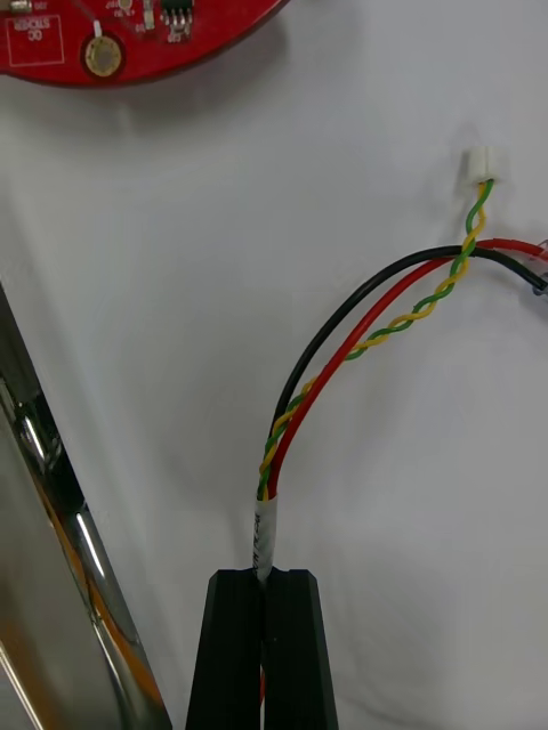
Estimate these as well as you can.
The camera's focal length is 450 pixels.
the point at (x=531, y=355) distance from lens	100 mm
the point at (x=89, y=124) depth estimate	91 mm
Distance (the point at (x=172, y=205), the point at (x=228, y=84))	26 mm
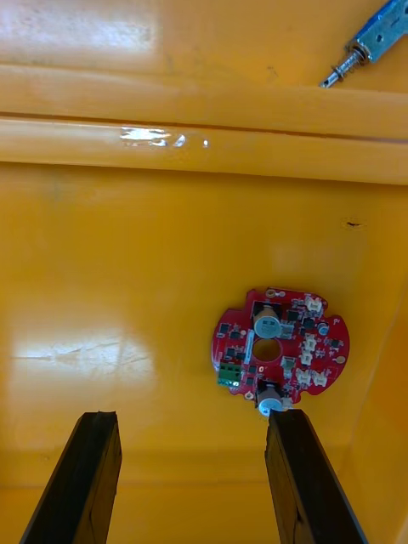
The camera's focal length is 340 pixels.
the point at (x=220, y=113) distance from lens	114 mm
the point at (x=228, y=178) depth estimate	186 mm
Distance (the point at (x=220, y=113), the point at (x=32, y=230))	133 mm
